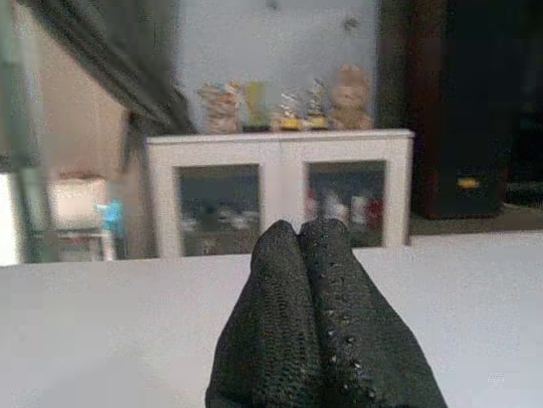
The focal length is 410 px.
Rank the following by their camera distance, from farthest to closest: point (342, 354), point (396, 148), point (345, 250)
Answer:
point (396, 148), point (345, 250), point (342, 354)

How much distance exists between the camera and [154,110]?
3.747 feet

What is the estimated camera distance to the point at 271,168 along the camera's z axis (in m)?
1.019

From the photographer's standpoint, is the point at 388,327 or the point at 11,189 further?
the point at 11,189

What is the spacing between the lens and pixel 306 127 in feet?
3.952

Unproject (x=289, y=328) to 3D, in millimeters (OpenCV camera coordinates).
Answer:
(3, 19, 62)

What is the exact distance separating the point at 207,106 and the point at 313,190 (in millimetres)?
387

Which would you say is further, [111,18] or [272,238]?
[111,18]

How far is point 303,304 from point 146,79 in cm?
117.3

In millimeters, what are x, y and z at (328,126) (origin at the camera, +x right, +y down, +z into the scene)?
(174, -233, 1226)

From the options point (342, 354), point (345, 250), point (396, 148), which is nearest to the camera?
point (342, 354)

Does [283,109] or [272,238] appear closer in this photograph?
[272,238]

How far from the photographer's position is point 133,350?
1.168 ft

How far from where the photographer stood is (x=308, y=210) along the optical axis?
3.560 feet

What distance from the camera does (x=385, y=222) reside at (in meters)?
1.087

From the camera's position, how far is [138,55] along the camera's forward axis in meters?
1.102

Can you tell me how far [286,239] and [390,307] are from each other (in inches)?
0.98

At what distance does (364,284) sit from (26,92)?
1.268 m

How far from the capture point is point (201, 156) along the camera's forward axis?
98.0cm

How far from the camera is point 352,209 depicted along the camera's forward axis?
110.7 cm

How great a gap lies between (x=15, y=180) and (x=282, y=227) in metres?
1.258

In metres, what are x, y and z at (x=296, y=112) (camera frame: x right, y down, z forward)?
(0.077, -0.273, 1.218)

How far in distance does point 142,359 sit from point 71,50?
1005mm
